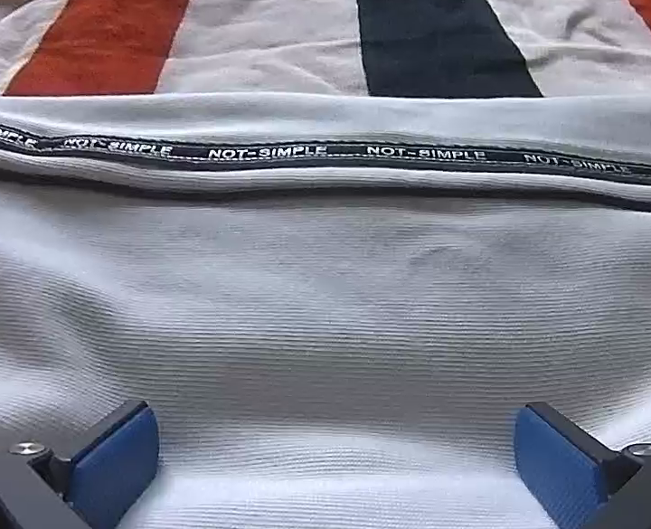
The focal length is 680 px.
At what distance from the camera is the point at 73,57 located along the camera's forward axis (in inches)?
15.68

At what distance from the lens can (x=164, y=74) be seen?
38.4 cm

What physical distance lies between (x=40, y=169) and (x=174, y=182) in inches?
2.16

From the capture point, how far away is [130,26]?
42.9cm

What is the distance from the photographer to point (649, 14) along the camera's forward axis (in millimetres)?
445

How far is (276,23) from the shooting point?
0.439 meters

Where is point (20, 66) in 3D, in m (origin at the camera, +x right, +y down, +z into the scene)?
(-0.201, -0.129, 0.398)

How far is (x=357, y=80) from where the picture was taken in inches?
14.86

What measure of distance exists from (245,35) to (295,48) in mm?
40

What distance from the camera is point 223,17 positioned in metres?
0.446

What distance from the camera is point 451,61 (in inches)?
15.45

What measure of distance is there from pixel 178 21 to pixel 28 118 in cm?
20.7

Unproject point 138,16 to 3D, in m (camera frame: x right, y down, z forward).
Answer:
(-0.132, -0.173, 0.440)

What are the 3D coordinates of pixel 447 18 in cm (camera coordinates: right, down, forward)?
(8.4, -17.2, 44.5)

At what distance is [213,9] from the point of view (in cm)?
45.6
